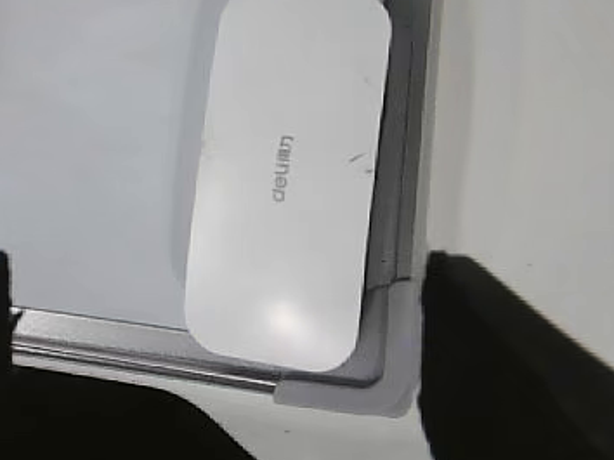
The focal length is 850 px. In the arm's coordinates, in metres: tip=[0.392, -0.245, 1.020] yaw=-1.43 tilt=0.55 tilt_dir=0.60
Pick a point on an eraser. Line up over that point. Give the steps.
Eraser: pixel (288, 176)
Spot straight below the gripper: (337, 237)
Error right in the picture: about -0.016 m
Error up in the picture: about 0.021 m
Picture right, in the arm's axes = (cos(yaw), sin(yaw)) = (cos(-1.43), sin(-1.43)) = (0.140, -0.990)
Picture up, in the arm's axes = (-sin(yaw), cos(yaw)) = (0.990, 0.140)
Move = error right * picture right + error up * picture up = -0.016 * (0.140, -0.990) + 0.021 * (0.990, 0.140) = (0.019, 0.019) m
Goal = tip + move = (0.392, -0.245) + (0.019, 0.019) = (0.411, -0.226) m
Distance to move = sqrt(0.019^2 + 0.019^2) = 0.027 m
Already lined up (within 0.02 m)? 0.027 >= 0.02, so no
